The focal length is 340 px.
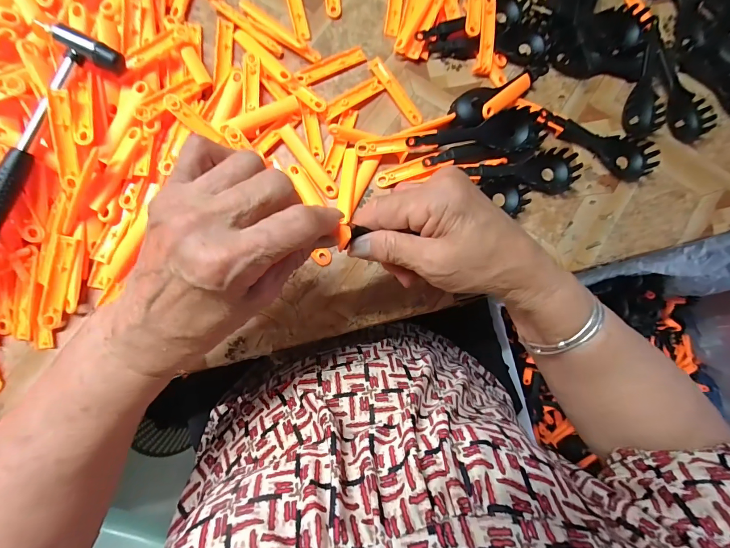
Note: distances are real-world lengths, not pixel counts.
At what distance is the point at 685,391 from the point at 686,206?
0.227m

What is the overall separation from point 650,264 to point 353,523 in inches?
26.32

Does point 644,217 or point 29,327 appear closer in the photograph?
point 29,327

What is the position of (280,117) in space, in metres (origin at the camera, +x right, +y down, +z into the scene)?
(-0.078, -0.146, 0.318)

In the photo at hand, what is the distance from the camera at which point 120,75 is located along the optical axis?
0.940 feet

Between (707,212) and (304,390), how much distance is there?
451 millimetres

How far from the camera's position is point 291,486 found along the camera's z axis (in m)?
0.208

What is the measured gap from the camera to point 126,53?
29.3cm

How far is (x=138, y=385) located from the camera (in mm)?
188

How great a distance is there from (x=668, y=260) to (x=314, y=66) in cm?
65.5

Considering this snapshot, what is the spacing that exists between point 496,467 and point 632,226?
0.982 feet

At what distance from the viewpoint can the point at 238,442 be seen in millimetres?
284

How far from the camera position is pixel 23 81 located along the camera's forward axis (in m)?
0.260

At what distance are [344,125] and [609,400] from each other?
1.022 feet

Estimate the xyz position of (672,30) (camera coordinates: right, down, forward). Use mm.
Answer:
(341, -271, 380)

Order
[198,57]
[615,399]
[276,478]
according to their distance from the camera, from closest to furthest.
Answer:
[276,478] < [615,399] < [198,57]

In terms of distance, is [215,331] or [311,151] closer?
[215,331]

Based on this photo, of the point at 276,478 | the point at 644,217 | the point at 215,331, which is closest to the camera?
the point at 215,331

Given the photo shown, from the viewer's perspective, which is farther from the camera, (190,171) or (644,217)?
(644,217)

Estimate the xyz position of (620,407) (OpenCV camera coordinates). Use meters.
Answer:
(0.180, 0.094, 0.242)

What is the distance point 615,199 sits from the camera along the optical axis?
0.354 meters

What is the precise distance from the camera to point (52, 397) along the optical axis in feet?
0.609

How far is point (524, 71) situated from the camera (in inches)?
13.57
